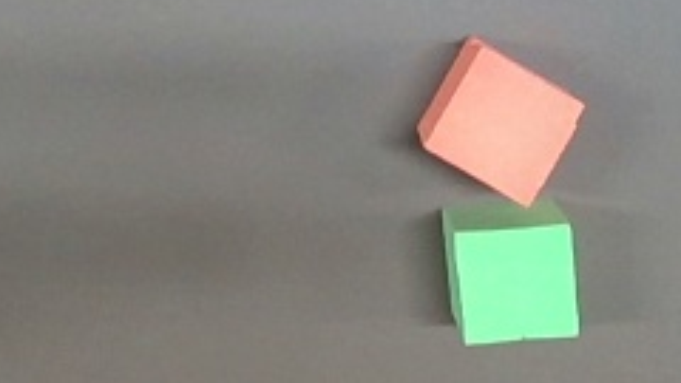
**Swinging the camera left or right would put the green cube located at (509,256) farther from the centre of view. Which is it? Answer in JSON.**
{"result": "left"}

**If rows were numbered upward starting from the bottom edge, which of the green cube located at (509,256) or the orange block located at (497,123) would be in a higher-numbered row? Answer in JSON.**
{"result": "the orange block"}

